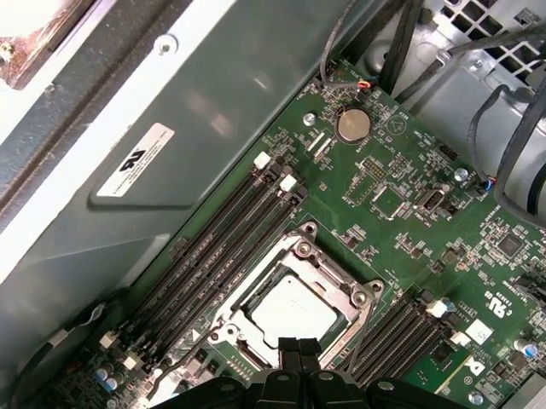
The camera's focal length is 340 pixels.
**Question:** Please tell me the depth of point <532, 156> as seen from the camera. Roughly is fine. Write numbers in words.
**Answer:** twenty-two centimetres

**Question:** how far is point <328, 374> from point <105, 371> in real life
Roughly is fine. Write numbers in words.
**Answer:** seventeen centimetres

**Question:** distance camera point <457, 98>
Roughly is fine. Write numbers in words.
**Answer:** twenty-two centimetres

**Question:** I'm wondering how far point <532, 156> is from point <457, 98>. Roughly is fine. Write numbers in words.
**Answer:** six centimetres

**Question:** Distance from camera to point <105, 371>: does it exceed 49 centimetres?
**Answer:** no

